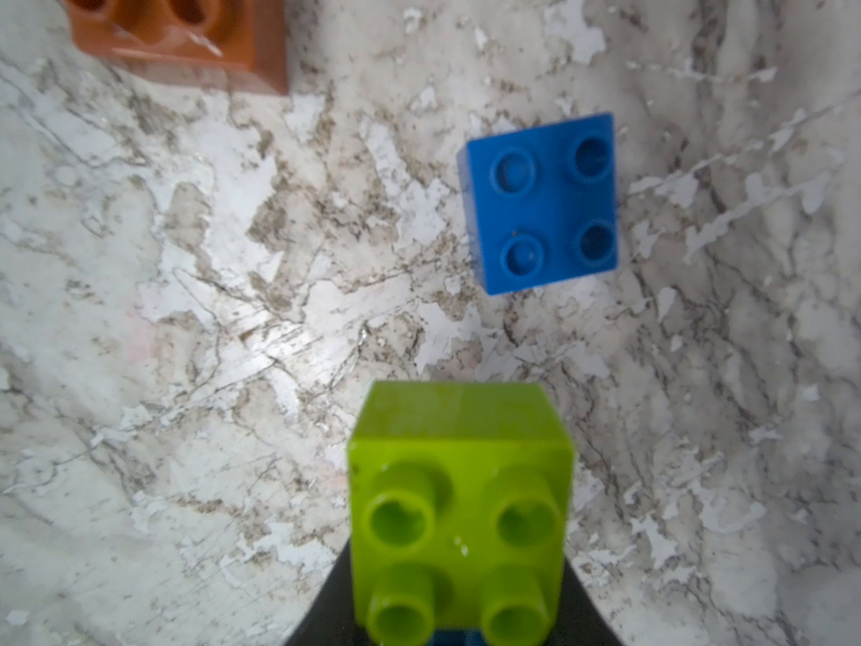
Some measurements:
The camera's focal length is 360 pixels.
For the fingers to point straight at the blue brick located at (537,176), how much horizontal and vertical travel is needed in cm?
2.0 cm right, 7.9 cm up

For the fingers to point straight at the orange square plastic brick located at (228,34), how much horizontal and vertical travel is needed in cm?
3.9 cm left, 10.2 cm up

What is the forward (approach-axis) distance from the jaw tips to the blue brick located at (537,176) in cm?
approximately 2.0 cm

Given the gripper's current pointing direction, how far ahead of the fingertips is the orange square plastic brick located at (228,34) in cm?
approximately 1.7 cm

